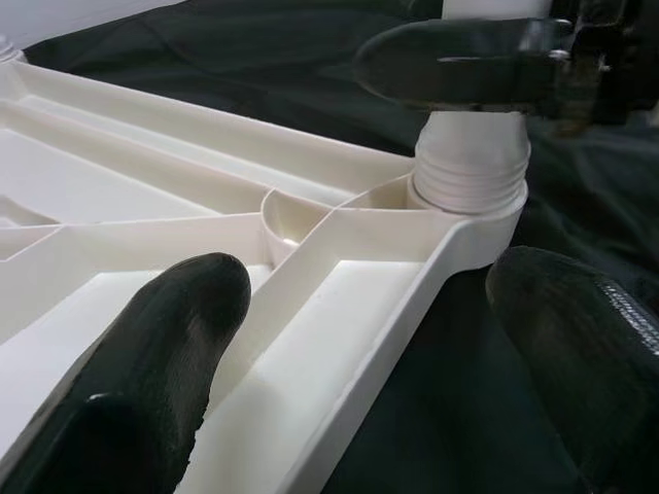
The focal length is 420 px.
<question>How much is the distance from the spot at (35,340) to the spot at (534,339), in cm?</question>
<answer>It's about 17.0 centimeters.</answer>
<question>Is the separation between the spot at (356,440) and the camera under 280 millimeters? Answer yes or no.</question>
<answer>Yes</answer>
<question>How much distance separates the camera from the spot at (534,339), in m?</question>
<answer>It's about 0.080 meters away.</answer>
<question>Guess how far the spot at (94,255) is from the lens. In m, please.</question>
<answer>It's roughly 0.174 meters from the lens.</answer>
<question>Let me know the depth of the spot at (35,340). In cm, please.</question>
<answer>Close to 15.7 centimeters.</answer>
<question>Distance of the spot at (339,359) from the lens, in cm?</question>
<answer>The depth is 13.3 centimeters.</answer>
